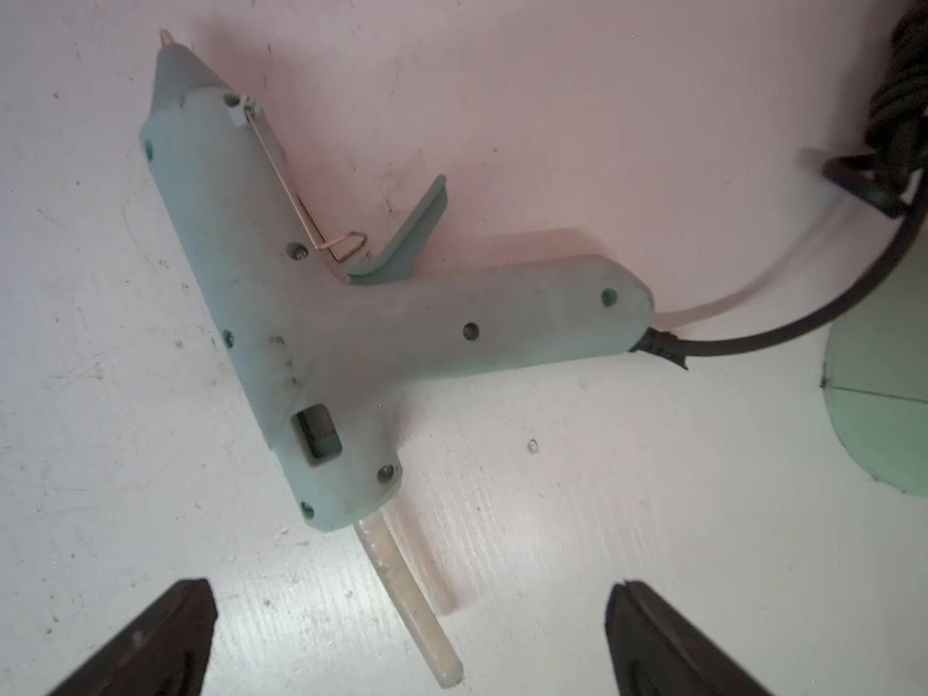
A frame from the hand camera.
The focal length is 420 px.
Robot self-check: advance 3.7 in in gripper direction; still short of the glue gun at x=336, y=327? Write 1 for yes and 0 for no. 0
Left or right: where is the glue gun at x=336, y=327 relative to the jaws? From what I can see, left.
